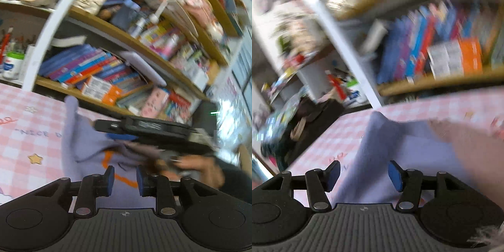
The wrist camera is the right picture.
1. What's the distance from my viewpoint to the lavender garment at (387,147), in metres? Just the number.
0.235
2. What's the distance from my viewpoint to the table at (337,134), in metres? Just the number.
0.461
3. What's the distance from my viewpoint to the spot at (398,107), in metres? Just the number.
0.417
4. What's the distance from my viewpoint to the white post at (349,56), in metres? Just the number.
0.405
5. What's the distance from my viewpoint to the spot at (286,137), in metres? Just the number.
0.508
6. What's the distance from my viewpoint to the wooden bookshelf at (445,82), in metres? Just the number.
0.345
